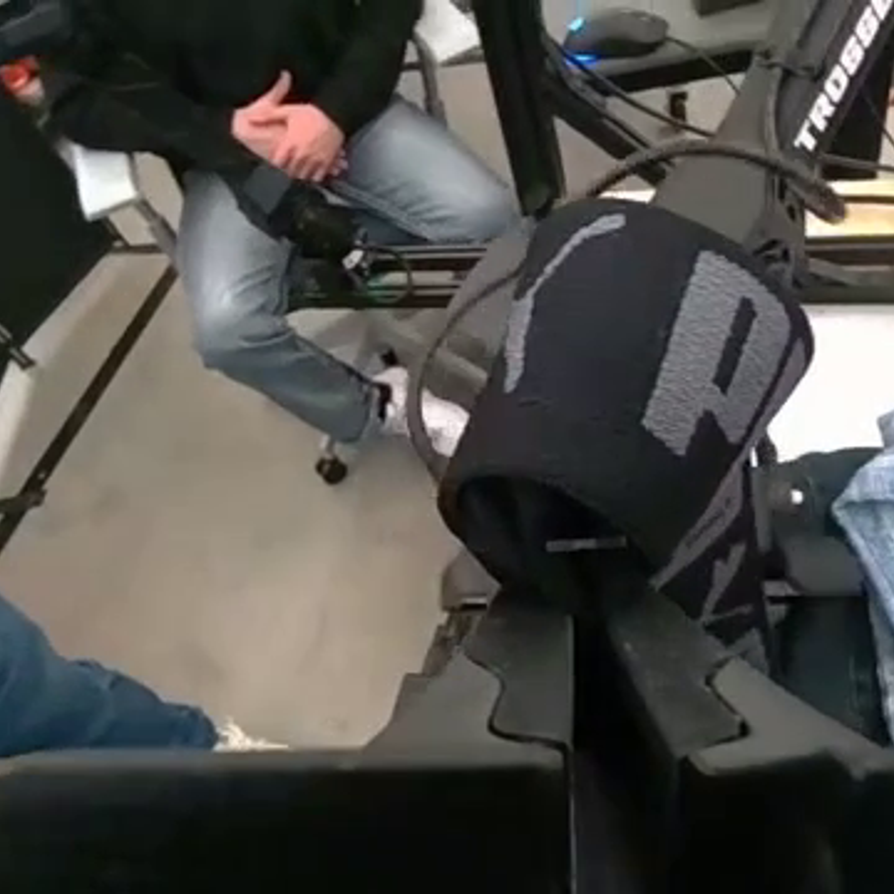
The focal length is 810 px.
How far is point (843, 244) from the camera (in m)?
0.753
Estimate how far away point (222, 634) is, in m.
1.684
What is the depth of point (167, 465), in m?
2.032
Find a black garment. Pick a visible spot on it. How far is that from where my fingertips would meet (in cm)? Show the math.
Where the fingertips would meet: at (570, 587), depth ≈ 10.9 cm
Black garment: at (165, 63), depth ≈ 118.4 cm
Forward = object depth − fingertip depth = 118.4 − 10.9 = 107.5 cm
Right of the fingertips ≈ -49.7 cm
Down from the fingertips ≈ -59.5 cm
Distance = √(forward² + right² + down²) = √(107.5² + (-49.7)² + (-59.5)²) = 132.5 cm
